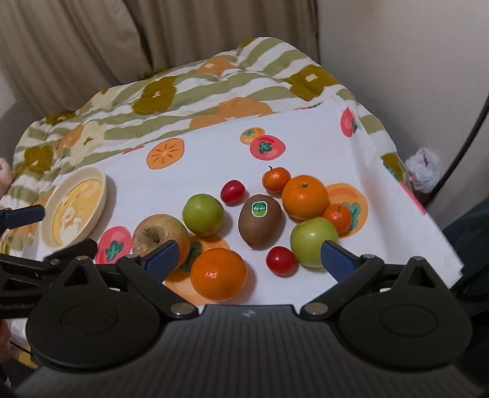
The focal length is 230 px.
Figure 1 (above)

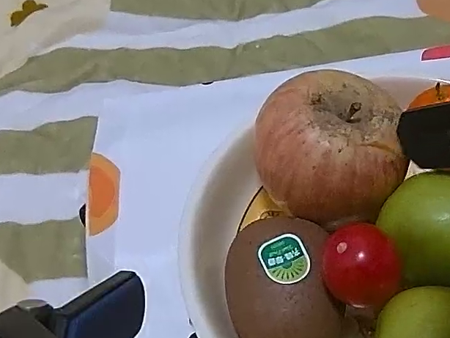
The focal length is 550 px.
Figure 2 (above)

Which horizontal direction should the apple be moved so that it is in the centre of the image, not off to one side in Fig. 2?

Left

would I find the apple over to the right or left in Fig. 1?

Left

